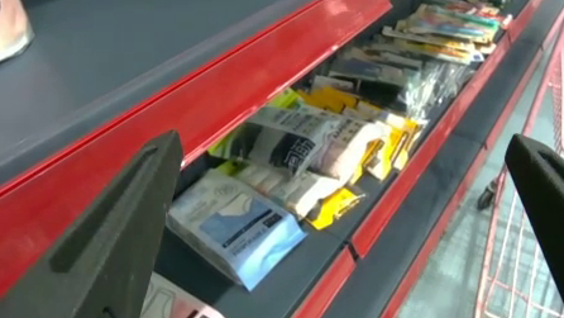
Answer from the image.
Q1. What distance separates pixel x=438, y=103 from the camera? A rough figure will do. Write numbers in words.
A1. Eight hundred sixty-five millimetres

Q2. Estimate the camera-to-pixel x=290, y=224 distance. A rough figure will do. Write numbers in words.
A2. Six hundred thirty-two millimetres

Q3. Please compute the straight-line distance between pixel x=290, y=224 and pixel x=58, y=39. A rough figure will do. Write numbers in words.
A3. Four hundred thirty-five millimetres

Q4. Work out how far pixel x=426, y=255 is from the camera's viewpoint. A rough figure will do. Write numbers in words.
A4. One thousand fifty-eight millimetres

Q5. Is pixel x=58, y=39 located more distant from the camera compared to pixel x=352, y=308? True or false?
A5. False

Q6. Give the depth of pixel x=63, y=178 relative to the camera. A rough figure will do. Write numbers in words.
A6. One hundred ninety-one millimetres

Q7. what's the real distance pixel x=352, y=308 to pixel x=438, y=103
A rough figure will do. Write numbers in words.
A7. Five hundred four millimetres

